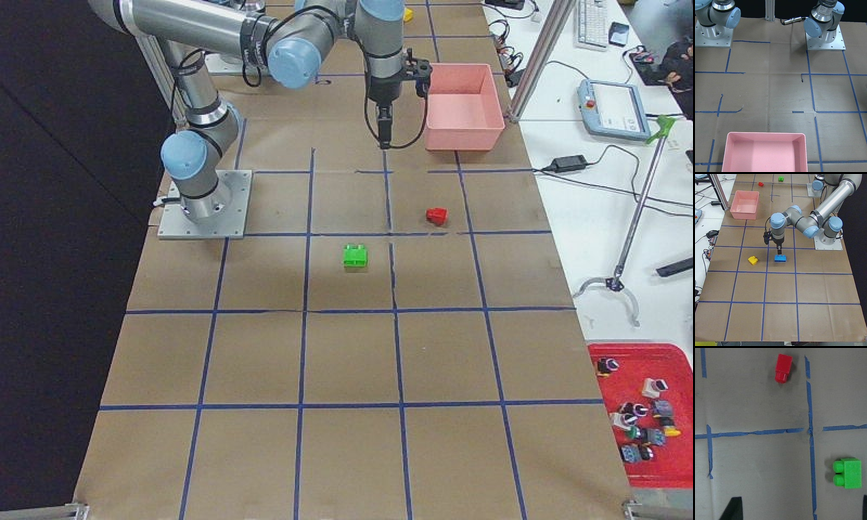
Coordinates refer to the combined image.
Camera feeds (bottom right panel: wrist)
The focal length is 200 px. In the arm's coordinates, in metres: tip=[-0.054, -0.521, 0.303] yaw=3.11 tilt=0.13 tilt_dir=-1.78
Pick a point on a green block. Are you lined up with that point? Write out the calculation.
Green block: at (847, 473)
Spot straight below the gripper: (789, 455)
Error right in the picture ≈ 0.126 m
Error up in the picture ≈ -0.039 m
Picture right, in the arm's axes = (cos(yaw), sin(yaw)) = (cos(3.11), sin(3.11)) = (-1.000, 0.032)
Picture up, in the arm's axes = (-sin(yaw), cos(yaw)) = (-0.032, -1.000)
Move = error right × picture right + error up × picture up = 0.126 × (-1.000, 0.032) + (-0.039) × (-0.032, -1.000) = (-0.125, 0.043) m
Goal = tip + move = (-0.054, -0.521) + (-0.125, 0.043) = (-0.179, -0.478) m
Length of the move = √((-0.125)² + 0.043²) = 0.132 m
Lined up (within 0.02 m)? 0.132 ≥ 0.02, so no
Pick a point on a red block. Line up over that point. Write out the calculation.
Red block: at (783, 368)
Spot straight below the gripper: (789, 455)
Error right in the picture ≈ -0.011 m
Error up in the picture ≈ 0.193 m
Picture right, in the arm's axes = (cos(yaw), sin(yaw)) = (cos(3.11), sin(3.11)) = (-1.000, 0.032)
Picture up, in the arm's axes = (-sin(yaw), cos(yaw)) = (-0.032, -1.000)
Move = error right × picture right + error up × picture up = -0.011 × (-1.000, 0.032) + 0.193 × (-0.032, -1.000) = (0.005, -0.193) m
Goal = tip + move = (-0.054, -0.521) + (0.005, -0.193) = (-0.049, -0.714) m
Length of the move = √(0.005² + (-0.193)²) = 0.193 m
Already lined up (within 0.02 m)? 0.193 ≥ 0.02, so no
